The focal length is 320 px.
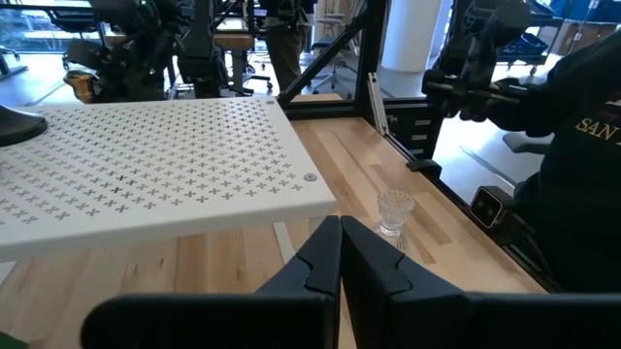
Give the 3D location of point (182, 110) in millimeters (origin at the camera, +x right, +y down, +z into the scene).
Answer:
(-150, -79, 362)

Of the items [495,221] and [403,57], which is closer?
[495,221]

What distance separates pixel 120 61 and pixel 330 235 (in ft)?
1.64

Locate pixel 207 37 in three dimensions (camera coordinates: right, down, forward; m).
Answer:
(-0.212, -0.285, 0.629)

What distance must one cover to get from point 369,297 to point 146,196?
0.20 metres

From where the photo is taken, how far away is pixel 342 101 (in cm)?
86.5

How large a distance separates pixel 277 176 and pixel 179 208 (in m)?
0.07

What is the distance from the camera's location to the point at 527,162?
247.7cm

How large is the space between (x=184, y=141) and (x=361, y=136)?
511 mm

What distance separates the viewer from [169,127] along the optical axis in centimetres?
31.7

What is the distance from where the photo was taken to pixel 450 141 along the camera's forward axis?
279.7 centimetres

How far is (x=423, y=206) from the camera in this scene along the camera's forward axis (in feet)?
1.66

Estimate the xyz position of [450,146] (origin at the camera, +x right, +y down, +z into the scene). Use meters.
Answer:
(1.196, -0.275, 2.714)

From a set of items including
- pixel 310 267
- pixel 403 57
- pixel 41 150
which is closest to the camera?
pixel 310 267

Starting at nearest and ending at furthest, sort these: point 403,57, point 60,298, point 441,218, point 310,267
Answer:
point 310,267
point 60,298
point 441,218
point 403,57

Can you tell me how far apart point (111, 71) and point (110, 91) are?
0.097 feet

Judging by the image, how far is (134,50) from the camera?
1.546 ft

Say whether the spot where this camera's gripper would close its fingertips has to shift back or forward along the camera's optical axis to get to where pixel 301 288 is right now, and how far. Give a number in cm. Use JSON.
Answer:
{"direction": "back", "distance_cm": 5.0}

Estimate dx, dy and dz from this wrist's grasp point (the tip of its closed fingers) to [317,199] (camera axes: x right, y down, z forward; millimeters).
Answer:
(-6, -4, 114)

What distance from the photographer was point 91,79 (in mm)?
429

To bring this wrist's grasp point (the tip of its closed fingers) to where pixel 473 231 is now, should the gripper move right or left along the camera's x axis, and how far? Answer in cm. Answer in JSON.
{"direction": "right", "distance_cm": 22.7}

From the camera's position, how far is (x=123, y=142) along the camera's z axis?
28.4 centimetres

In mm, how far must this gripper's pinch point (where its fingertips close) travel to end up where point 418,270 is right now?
44

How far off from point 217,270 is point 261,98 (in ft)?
0.73

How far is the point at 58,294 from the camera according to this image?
0.34 meters

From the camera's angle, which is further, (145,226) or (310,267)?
(145,226)

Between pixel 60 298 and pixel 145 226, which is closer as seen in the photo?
pixel 145 226
